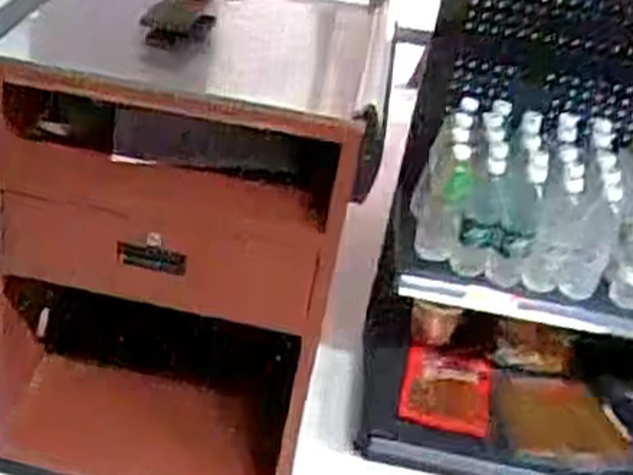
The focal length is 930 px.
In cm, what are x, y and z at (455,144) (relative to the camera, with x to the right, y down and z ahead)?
(23.7, -16.2, 166.4)

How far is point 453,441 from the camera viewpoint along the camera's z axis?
183.3 centimetres

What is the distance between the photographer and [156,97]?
1.194m

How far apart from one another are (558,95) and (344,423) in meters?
0.720

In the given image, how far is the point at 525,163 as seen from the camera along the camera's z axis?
5.350 feet

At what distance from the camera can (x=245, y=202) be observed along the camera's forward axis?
4.675 ft

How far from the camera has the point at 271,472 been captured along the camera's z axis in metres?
1.819

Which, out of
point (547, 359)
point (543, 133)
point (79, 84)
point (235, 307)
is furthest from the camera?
point (547, 359)

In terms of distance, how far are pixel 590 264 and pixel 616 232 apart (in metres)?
0.067

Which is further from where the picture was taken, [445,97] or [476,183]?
[445,97]

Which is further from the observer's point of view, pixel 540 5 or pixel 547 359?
pixel 547 359

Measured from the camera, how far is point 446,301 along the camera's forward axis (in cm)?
168.3

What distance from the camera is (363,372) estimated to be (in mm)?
1820

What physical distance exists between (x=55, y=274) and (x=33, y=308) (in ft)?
0.485

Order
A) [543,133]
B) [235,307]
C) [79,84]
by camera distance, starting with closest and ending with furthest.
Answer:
[79,84] < [235,307] < [543,133]

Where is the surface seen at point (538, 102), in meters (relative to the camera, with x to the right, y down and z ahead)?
(0.390, -0.241, 1.729)

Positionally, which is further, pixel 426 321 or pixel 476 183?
pixel 426 321

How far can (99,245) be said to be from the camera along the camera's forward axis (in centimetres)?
145.6

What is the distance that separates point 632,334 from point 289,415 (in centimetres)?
62.1

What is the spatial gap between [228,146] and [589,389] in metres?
0.906

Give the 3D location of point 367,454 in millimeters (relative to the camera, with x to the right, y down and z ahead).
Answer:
(93, 412, 1808)

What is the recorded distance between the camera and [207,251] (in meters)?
1.475

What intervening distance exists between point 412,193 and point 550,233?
250 mm
